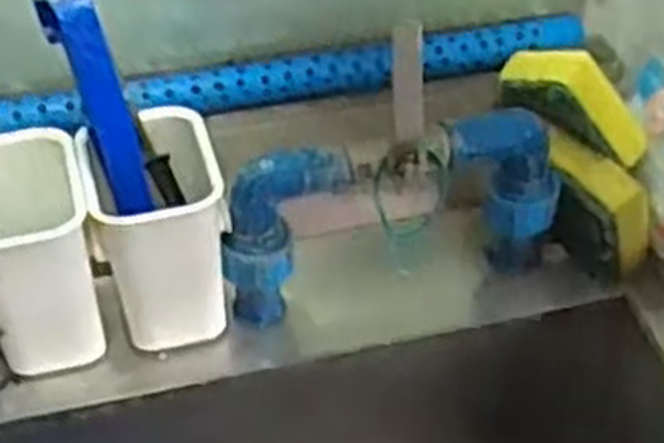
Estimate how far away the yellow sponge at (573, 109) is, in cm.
68.6
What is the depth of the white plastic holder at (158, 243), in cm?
65.5
